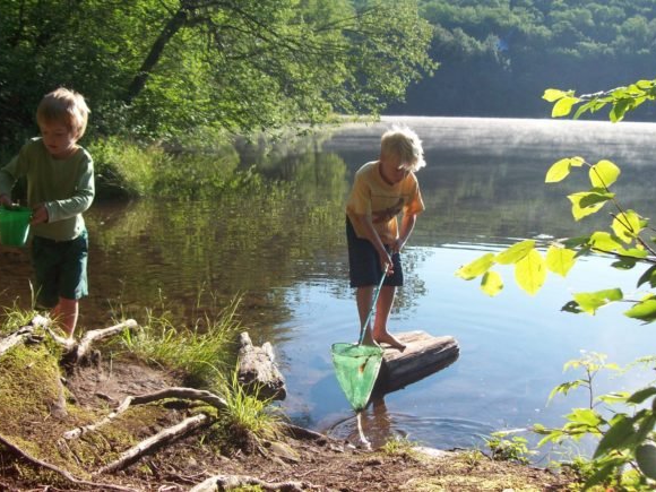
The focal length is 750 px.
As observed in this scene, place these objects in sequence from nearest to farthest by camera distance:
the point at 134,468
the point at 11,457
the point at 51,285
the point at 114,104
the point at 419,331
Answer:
the point at 11,457 → the point at 134,468 → the point at 51,285 → the point at 419,331 → the point at 114,104

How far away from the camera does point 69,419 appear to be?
2841 mm

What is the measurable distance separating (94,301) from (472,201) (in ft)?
34.3

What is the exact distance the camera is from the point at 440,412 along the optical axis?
478 cm

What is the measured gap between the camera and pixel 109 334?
425cm

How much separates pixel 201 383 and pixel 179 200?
10.0 metres

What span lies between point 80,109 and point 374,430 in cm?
246

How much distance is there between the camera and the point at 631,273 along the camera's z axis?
341 inches

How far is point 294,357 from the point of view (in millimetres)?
5580

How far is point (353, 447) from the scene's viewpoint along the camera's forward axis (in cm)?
401

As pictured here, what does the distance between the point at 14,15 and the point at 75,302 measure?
1157 cm

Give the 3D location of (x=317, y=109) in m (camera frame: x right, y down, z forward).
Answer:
(-0.25, -3.12, 17.01)

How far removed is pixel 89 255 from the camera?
28.7ft

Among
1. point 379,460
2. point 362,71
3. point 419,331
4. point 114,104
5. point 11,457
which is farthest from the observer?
point 362,71

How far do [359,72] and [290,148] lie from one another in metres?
15.5

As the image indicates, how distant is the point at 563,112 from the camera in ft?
5.86

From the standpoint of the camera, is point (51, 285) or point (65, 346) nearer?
point (65, 346)

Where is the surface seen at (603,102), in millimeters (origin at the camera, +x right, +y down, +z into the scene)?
(739, -385, 2005)

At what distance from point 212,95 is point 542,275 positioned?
16.4 metres

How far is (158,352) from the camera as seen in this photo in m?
4.53

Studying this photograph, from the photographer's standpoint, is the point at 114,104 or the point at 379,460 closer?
the point at 379,460

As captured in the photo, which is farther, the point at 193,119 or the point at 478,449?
the point at 193,119

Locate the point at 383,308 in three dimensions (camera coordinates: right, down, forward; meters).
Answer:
(0.41, 0.46, 5.52)
